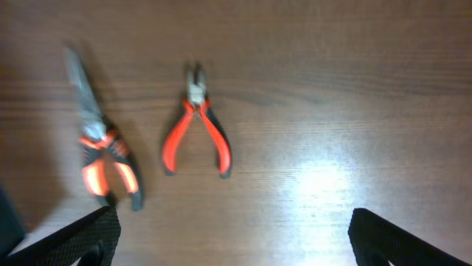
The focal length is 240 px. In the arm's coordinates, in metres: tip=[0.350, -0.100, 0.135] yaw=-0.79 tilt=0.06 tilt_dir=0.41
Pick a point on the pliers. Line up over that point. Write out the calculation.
Pliers: at (100, 139)
Going straight down, the gripper lands at: (231, 113)
Error right in the image ≈ -0.123 m
Error up in the image ≈ -0.022 m
Image right, in the arm's axes = (cos(yaw), sin(yaw)) = (cos(-0.79), sin(-0.79)) = (0.704, -0.710)
Image up, in the arm's axes = (-sin(yaw), cos(yaw)) = (0.710, 0.704)
Move = error right × image right + error up × image up = -0.123 × (0.704, -0.710) + (-0.022) × (0.710, 0.704) = (-0.102, 0.072) m
New position = tip + move = (0.350, -0.100) + (-0.102, 0.072) = (0.248, -0.028) m
Length of the move = √((-0.102)² + 0.072²) = 0.125 m
Lined up before the move (within 0.02 m)? 0.125 ≥ 0.02, so no
